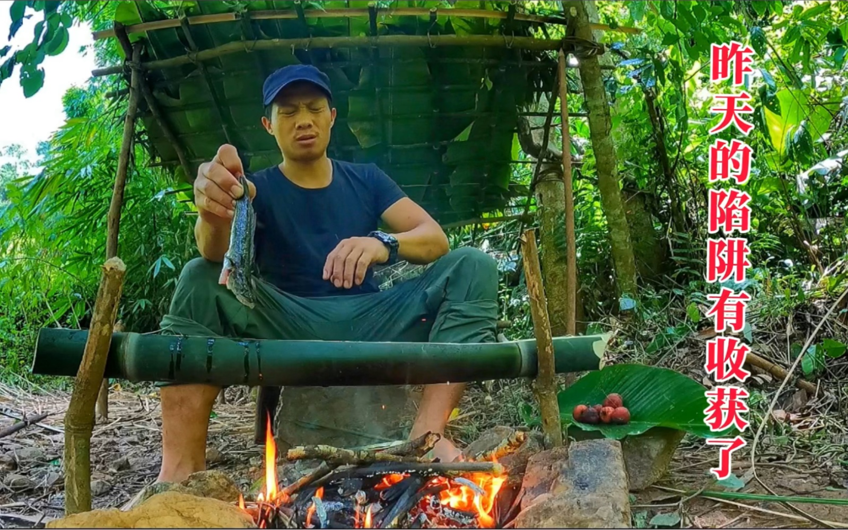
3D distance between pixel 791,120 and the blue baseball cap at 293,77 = 200 cm
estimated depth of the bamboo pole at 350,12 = 260 cm
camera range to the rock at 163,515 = 178 cm
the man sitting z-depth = 246 cm
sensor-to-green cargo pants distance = 240 cm
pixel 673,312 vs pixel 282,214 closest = Pixel 282,214
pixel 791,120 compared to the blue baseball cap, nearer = The blue baseball cap
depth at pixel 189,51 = 270 cm
